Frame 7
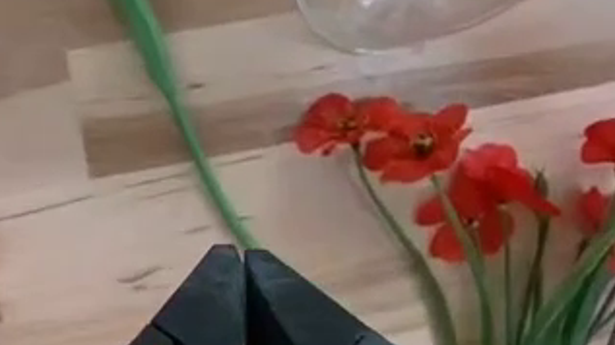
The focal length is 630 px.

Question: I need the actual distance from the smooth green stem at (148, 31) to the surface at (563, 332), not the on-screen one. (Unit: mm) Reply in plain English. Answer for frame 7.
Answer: 182 mm

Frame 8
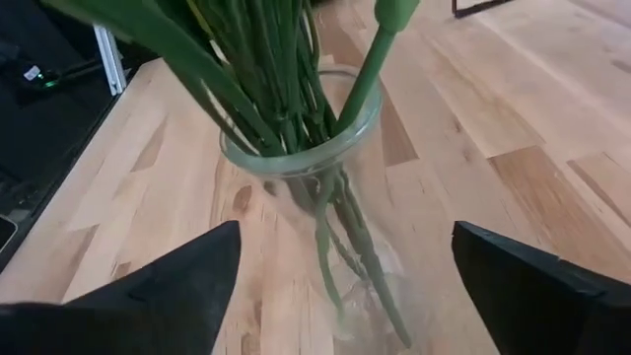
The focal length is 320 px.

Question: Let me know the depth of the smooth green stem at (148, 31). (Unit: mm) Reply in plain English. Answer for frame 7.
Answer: That's 205 mm.

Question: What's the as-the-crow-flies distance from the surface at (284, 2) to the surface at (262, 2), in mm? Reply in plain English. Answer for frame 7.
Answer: That's roughly 7 mm.

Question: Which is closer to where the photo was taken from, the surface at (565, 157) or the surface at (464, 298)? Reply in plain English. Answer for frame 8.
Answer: The surface at (464, 298) is closest.

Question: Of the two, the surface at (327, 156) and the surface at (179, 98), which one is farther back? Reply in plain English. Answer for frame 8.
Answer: Probably the surface at (179, 98).

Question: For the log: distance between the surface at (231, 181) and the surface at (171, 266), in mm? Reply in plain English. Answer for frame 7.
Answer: Roughly 37 mm.

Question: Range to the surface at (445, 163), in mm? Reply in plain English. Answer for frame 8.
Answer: Somewhere near 245 mm.

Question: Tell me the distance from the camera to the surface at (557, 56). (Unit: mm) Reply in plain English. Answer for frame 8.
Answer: Maybe 293 mm.

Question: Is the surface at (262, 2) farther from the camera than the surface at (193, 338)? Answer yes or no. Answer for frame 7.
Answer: Yes

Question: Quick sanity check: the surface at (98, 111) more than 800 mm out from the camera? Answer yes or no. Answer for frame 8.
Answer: No

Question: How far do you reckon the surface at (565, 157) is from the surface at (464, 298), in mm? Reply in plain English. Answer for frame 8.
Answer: roughly 128 mm

